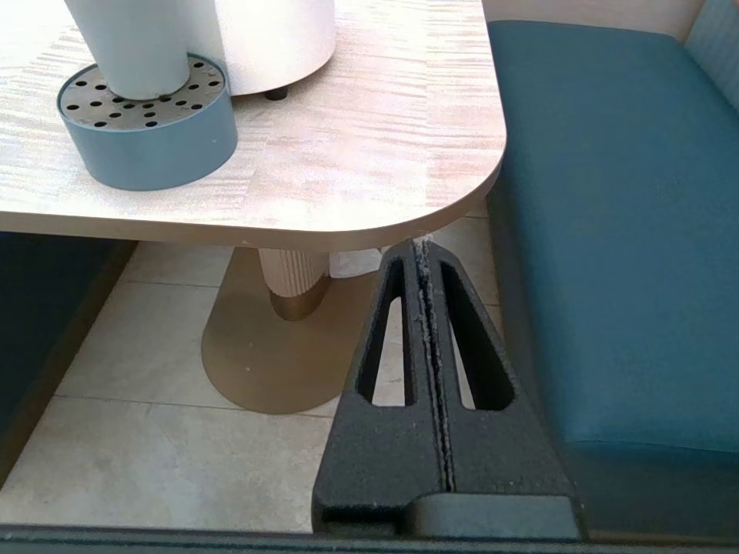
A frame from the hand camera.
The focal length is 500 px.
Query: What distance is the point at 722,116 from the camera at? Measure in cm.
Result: 103 cm
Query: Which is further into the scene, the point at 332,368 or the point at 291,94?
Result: the point at 332,368
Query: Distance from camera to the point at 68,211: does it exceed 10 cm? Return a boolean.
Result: true
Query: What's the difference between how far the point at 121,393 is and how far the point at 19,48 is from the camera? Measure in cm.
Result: 56 cm
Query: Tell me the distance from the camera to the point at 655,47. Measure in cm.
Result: 124 cm
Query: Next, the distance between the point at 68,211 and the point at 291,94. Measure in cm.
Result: 22 cm
